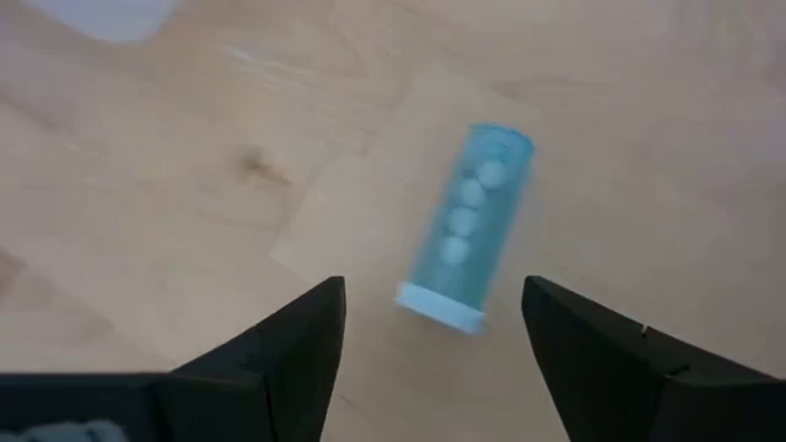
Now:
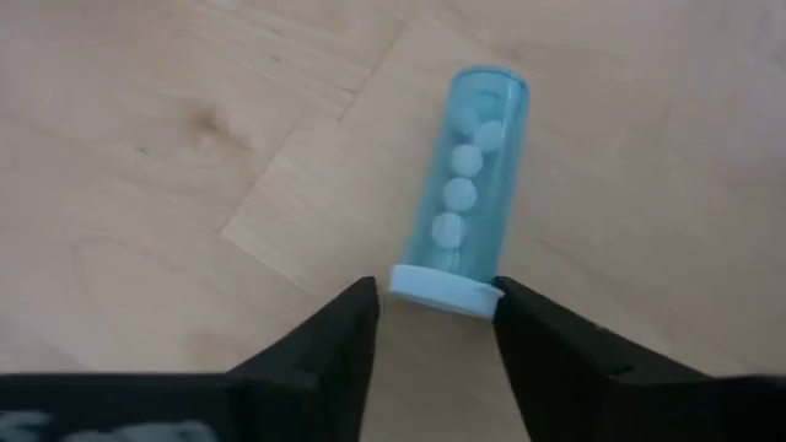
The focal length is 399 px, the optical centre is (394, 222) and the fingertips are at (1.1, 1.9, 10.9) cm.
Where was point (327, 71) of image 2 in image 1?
[350, 116]
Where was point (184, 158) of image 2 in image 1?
[236, 194]
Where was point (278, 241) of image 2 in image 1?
[314, 259]
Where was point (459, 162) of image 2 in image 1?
[465, 194]
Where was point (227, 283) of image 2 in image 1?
[275, 293]
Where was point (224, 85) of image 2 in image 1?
[265, 131]
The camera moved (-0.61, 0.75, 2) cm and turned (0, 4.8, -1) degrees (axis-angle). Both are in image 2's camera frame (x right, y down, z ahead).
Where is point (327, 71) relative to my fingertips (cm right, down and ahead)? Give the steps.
Same point in image 1: (350, 116)
Lens distortion: small
With the camera's turn undone = (350, 116) rotated by (0, -4.8, 1) degrees = (318, 114)
Shift in y = 114 - 71 = 43 px
Pixels from centre = 114 - 222 = -108 px
Depth = (focal length · move down - pixels from centre · move ahead) / shift = (399 · 0.75 - (-108) · 2) / 43 = (299.25 - (-216)) / 43 = 515.25 / 43 = 12.0 cm
Right of the camera = (x - centre x) · depth / focal length = (327 - 394) · 12.0 / 399 = -2.0 cm
Down from the camera = (y - centre y) · depth / focal length = (71 - 222) · 12.0 / 399 = -4.5 cm
Offset = (right, down, depth) - fingertips = (-2.0, -4.5, 12.0) - (1.1, 1.9, 10.9) = (-3.1, -6.4, 1.1) cm
Would closing now pinch that exact spot? no
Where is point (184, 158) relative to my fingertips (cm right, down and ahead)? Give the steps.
Same point in image 1: (236, 194)
Lens distortion: small
With the camera's turn undone = (236, 194) rotated by (0, -4.8, 1) degrees = (196, 190)
Shift in y = 190 - 158 = 32 px
Pixels from centre = 190 - 222 = -32 px
Depth = (focal length · move down - pixels from centre · move ahead) / shift = (399 · 0.75 - (-32) · 2) / 32 = (299.25 - (-64)) / 32 = 363.25 / 32 = 11.4 cm
Right of the camera = (x - centre x) · depth / focal length = (184 - 394) · 11.4 / 399 = -6.0 cm
Down from the camera = (y - centre y) · depth / focal length = (158 - 222) · 11.4 / 399 = -1.8 cm
Offset = (right, down, depth) - fingertips = (-6.0, -1.8, 11.4) - (1.1, 1.9, 10.9) = (-7.1, -3.7, 0.5) cm
Would closing now pinch that exact spot? no
